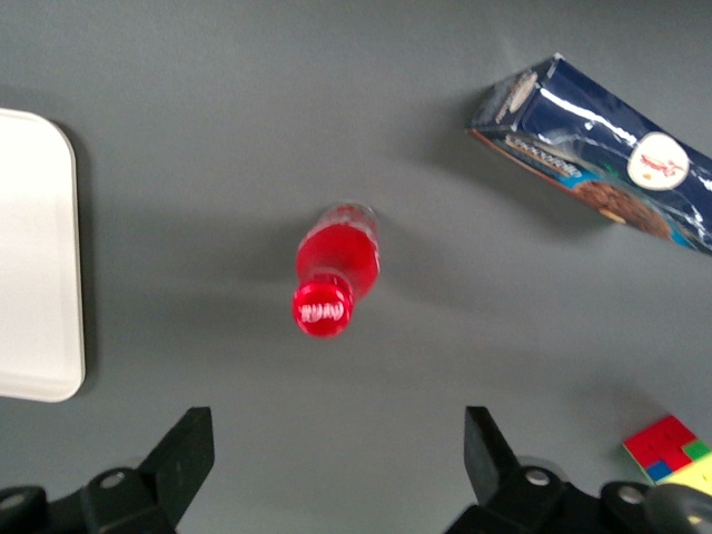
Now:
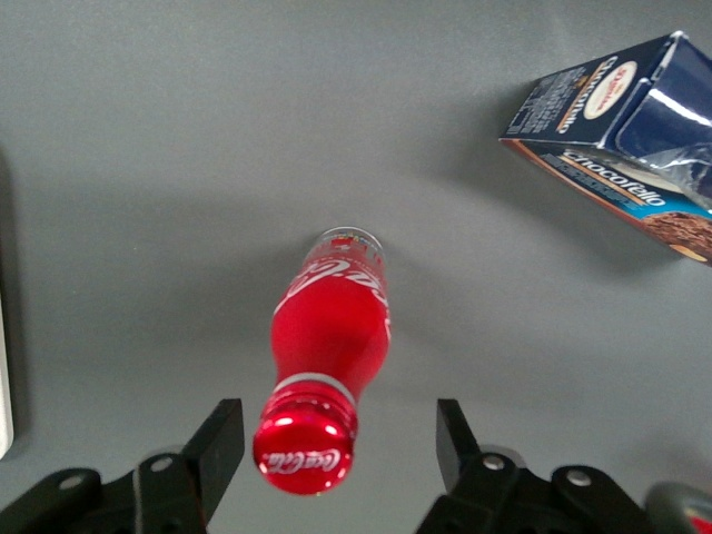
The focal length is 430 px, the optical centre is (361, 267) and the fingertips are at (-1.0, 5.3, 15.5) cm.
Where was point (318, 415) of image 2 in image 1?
[331, 285]
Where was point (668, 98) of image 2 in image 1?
[553, 96]
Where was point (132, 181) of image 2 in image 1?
[183, 167]
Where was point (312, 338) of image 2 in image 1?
[326, 252]
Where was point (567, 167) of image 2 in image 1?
[512, 150]
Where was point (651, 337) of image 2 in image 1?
[593, 288]
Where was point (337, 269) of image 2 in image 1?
[342, 221]
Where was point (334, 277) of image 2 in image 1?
[340, 224]
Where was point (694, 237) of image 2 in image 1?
[609, 201]
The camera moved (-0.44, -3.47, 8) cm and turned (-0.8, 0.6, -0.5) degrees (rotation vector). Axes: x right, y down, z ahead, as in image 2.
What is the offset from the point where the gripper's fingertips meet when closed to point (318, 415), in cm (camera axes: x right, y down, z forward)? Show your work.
Same point in image 1: (331, 285)
Lens distortion: small
Without the rotation = (331, 285) rotated by (0.8, -0.6, 0.5) degrees = (326, 279)
Shift in y = 279 - 415 = -136 px
Pixels from centre = 279 - 267 = 12 px
Depth = (focal length * move down - pixels from centre * move ahead) / shift = (430 * (-3.47) - 12 * 8) / (-136) = (-1492.1 - 96) / (-136) = -1588.1 / (-136) = 11.7 cm
Right of the camera = (x - centre x) * depth / focal length = (318 - 361) * 11.7 / 430 = -1.2 cm
Down from the camera = (y - centre y) * depth / focal length = (415 - 267) * 11.7 / 430 = 4.0 cm
From the fingertips = (right, down, depth) - fingertips = (-1.2, 4.0, 11.7) - (-1.0, 5.3, 15.5) = (-0.2, -1.3, -3.8) cm
Between the fingers? maybe
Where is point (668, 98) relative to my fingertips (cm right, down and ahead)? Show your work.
Same point in image 1: (553, 96)
Lens distortion: small
Without the rotation = (553, 96) rotated by (0.8, -0.6, 0.5) degrees = (550, 91)
Shift in x = 550 - 668 = -118 px
Pixels from centre = 550 - 361 = 189 px
Depth = (focal length * move right - pixels from centre * move ahead) / shift = (430 * (-0.44) - 189 * 8) / (-118) = (-189.2 - 1512) / (-118) = -1701.2 / (-118) = 14.4 cm
Right of the camera = (x - centre x) * depth / focal length = (668 - 361) * 14.4 / 430 = 10.3 cm
Down from the camera = (y - centre y) * depth / focal length = (98 - 267) * 14.4 / 430 = -5.7 cm
From the fingertips = (right, down, depth) - fingertips = (10.3, -5.7, 14.4) - (-1.0, 5.3, 15.5) = (11.3, -11.0, -1.1) cm
Between the fingers? no
